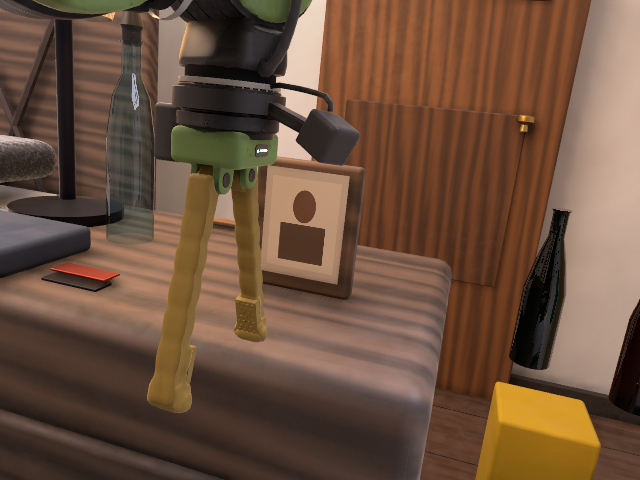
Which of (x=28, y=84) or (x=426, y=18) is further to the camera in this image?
(x=28, y=84)

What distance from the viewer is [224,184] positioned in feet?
1.00

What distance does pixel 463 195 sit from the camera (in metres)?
1.76

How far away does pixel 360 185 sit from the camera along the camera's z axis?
0.57 metres

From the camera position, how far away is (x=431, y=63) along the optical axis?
1.71 m

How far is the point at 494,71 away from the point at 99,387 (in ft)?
5.15

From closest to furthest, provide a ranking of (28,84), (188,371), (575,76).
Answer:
1. (188,371)
2. (575,76)
3. (28,84)

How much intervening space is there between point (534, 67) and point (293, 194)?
1358mm

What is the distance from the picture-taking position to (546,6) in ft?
5.18

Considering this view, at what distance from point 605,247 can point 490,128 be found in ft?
2.00

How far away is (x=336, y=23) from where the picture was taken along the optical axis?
5.817 ft

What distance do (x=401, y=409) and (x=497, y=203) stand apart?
1.45m

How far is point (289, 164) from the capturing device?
1.930 ft

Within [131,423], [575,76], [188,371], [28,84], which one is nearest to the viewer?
[188,371]

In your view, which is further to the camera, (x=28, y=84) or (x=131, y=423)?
(x=28, y=84)

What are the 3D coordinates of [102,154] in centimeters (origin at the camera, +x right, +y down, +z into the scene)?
(-80.1, -31.5, 185.3)

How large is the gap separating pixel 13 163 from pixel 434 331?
1499 mm

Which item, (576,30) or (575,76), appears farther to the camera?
(575,76)

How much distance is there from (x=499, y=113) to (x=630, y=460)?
3.953 ft

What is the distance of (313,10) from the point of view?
6.292 ft

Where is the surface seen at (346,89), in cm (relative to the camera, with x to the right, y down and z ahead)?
(9.5, -54.2, 181.1)

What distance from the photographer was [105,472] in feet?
1.66

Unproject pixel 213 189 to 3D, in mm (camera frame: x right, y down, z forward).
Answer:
(-63, -30, 300)
